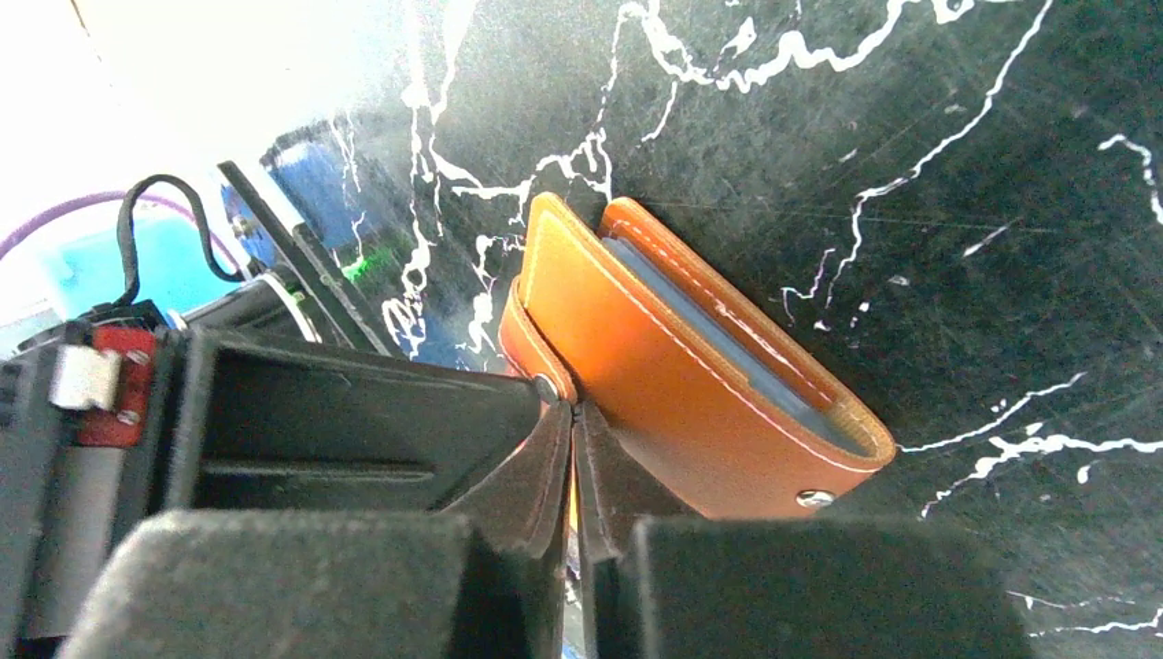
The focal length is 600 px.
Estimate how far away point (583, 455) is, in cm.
11.0
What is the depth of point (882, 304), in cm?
9.3
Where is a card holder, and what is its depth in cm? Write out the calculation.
Pixel: (639, 335)
Opposite edges: (527, 242), (824, 503)
Size in the image = sqrt((824 - 527)**2 + (503 - 242)**2) = 395 px
True size ~ 7.9 cm
Distance from the camera = focal length * true size / size in the image = 600 * 7.9 / 395 = 12.0 cm
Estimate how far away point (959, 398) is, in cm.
9.1
